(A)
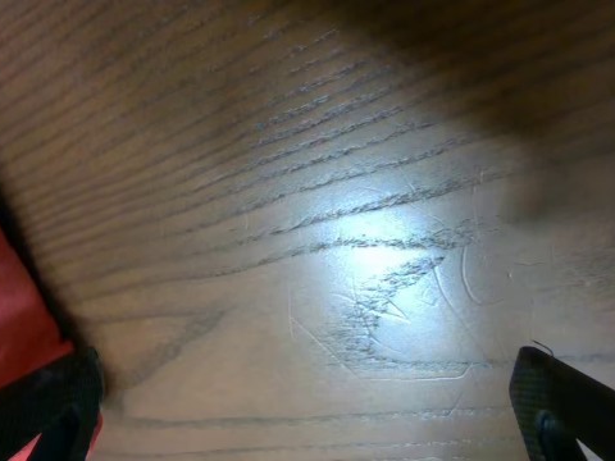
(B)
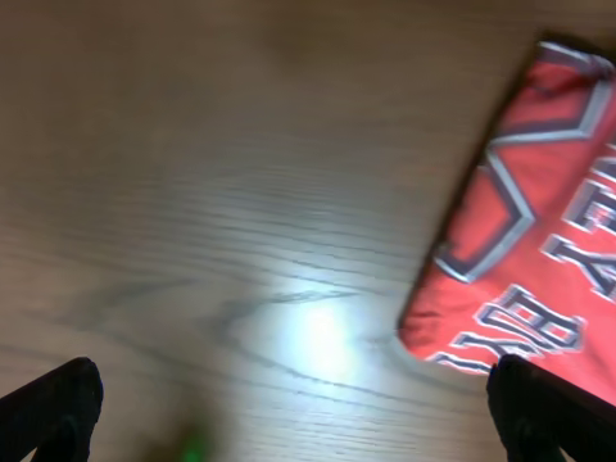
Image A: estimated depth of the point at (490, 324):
5.4 inches.
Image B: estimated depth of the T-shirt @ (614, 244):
7.9 inches.
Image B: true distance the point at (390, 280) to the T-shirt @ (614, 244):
4.6 inches.
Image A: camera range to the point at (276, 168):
5.0 inches.
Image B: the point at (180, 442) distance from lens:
12.5 inches.
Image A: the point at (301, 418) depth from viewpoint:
7.1 inches.
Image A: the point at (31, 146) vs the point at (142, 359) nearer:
The point at (31, 146).
